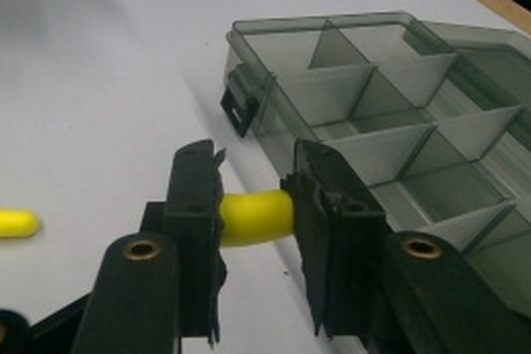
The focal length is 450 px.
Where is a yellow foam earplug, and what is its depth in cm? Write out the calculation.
Pixel: (256, 215)
Endpoints: (253, 194), (257, 241)
Apparent span = sqrt((257 - 253)**2 + (241 - 194)**2) = 47 px
Physical span ~ 1.0 cm
Depth = focal length * physical span / apparent span = 450 * 1.0 / 47 = 9.6 cm
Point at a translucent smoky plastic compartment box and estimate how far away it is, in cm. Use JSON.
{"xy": [497, 149], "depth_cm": 25.0}
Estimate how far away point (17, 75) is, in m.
0.26
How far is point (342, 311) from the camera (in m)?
0.08
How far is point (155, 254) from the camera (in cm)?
6.8
